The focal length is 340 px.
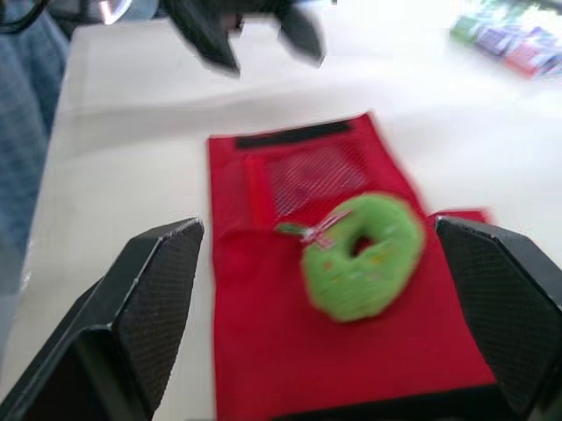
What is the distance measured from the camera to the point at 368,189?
30.6cm

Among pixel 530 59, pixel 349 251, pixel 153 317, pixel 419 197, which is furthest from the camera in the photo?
pixel 530 59

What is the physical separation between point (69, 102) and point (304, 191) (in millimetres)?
333

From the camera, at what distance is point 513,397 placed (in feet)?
0.224

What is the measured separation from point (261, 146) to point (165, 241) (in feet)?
0.954

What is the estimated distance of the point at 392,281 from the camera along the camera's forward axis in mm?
190

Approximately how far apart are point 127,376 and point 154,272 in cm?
1.9

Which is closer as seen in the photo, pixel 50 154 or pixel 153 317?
pixel 153 317

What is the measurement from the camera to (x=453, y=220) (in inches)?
3.75

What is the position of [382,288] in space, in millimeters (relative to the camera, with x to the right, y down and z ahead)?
(55, 42, 189)

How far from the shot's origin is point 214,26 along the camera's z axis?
0.224 meters

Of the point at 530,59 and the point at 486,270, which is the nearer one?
the point at 486,270

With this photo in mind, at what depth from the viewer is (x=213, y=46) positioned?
22.2 cm

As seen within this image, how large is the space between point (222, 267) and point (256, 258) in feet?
0.085

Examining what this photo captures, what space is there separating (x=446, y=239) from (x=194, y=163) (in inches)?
11.31

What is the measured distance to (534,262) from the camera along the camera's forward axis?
0.067m

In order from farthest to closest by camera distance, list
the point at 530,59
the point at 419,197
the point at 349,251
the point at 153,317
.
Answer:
the point at 530,59, the point at 419,197, the point at 349,251, the point at 153,317

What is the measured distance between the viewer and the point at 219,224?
0.929ft

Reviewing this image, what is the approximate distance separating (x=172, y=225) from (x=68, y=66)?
1.788ft

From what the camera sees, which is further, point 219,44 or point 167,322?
point 219,44

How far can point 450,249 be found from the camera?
95 millimetres

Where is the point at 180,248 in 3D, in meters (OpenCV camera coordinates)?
(-0.025, 0.009, 0.084)

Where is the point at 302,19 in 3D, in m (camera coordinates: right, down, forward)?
(0.016, -0.154, 0.271)
